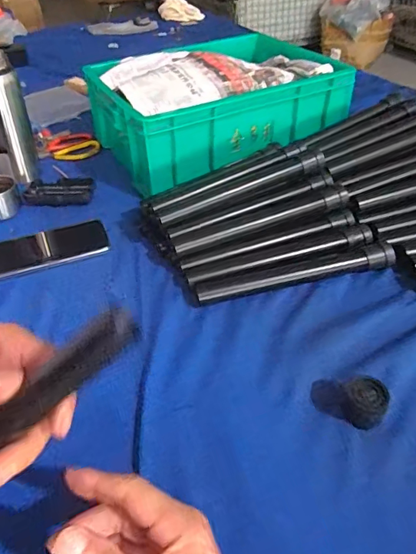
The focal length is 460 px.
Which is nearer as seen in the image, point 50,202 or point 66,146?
point 50,202

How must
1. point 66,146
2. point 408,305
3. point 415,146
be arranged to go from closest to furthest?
1. point 408,305
2. point 415,146
3. point 66,146

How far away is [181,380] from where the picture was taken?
47.6 cm

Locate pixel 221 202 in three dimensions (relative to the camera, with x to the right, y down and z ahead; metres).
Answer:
(0.017, -0.105, 0.608)

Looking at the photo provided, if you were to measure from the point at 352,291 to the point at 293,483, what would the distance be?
239 millimetres

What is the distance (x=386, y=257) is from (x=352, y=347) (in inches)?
5.44

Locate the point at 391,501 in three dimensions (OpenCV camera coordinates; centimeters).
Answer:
(14.0, 16.6, 39.8)

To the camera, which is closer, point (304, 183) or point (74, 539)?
point (74, 539)

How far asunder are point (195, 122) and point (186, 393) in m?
0.391

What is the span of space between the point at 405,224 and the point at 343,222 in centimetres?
8.4

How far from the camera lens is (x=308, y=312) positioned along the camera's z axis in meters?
0.539

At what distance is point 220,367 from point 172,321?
0.077m

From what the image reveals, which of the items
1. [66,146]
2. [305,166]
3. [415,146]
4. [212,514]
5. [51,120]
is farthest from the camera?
[51,120]

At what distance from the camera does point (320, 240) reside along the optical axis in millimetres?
605

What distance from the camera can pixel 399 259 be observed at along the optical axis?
586mm

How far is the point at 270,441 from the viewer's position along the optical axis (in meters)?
0.435

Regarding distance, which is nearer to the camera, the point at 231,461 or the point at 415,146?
the point at 231,461

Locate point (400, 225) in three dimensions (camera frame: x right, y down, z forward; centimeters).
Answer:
(25.7, -7.6, 62.9)

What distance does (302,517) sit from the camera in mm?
394

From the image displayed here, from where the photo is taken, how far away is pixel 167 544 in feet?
0.973

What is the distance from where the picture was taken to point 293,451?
0.429 metres

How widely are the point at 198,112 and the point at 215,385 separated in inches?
15.30

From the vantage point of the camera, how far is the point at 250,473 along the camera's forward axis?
419 millimetres
